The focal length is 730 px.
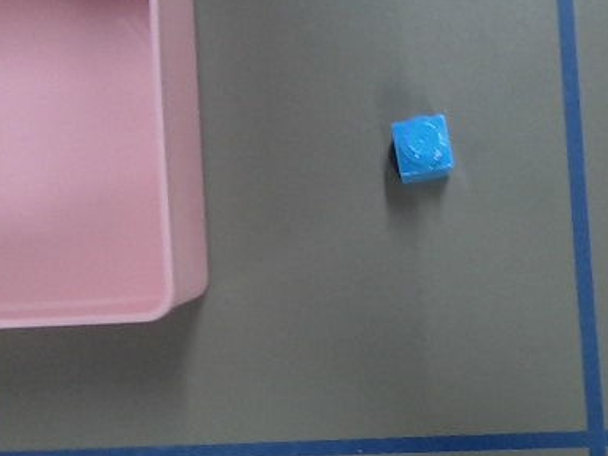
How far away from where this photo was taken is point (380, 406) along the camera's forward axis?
453mm

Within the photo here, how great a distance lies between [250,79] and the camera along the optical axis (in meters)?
0.478

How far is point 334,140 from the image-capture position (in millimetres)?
468

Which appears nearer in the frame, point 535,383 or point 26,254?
point 535,383

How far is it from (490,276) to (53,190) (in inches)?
11.34

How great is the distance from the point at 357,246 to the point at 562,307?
0.434 feet

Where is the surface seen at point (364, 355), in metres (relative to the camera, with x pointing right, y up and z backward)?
(0.038, -0.080, -0.457)

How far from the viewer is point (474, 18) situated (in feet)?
1.515

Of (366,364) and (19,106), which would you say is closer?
(366,364)

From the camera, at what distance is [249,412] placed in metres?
0.464

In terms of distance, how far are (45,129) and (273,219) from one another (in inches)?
6.46

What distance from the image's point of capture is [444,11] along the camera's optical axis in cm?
46.5

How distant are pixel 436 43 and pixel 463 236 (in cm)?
12.5

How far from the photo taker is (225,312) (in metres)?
0.470

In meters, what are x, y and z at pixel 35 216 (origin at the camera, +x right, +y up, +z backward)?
(-0.176, 0.008, -0.491)

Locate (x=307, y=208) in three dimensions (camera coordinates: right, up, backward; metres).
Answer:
(0.003, 0.013, -0.468)

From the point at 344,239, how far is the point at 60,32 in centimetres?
23.5

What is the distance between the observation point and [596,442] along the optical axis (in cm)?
43.4

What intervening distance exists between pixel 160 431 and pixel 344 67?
0.261 meters

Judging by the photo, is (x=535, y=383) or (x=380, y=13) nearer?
(x=535, y=383)

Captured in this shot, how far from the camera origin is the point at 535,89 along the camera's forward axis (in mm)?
453
